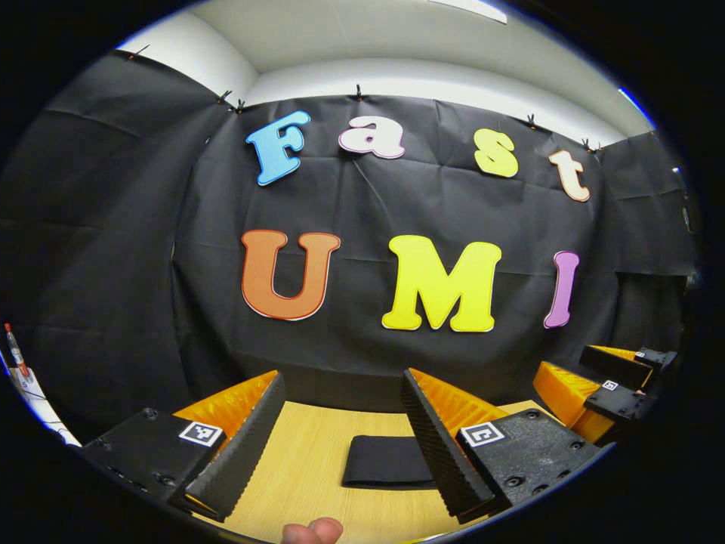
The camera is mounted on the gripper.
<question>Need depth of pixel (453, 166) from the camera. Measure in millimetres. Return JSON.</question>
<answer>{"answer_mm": 640}</answer>
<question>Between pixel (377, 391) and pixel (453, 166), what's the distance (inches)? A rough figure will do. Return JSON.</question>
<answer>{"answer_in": 30}</answer>
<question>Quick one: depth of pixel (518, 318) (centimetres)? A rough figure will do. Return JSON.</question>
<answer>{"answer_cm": 58}</answer>
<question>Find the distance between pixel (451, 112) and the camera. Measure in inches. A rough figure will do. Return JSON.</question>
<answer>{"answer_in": 26}</answer>
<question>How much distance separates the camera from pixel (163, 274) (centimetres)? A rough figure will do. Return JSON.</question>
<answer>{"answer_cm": 60}</answer>
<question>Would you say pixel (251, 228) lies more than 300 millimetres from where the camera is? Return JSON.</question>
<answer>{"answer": true}</answer>
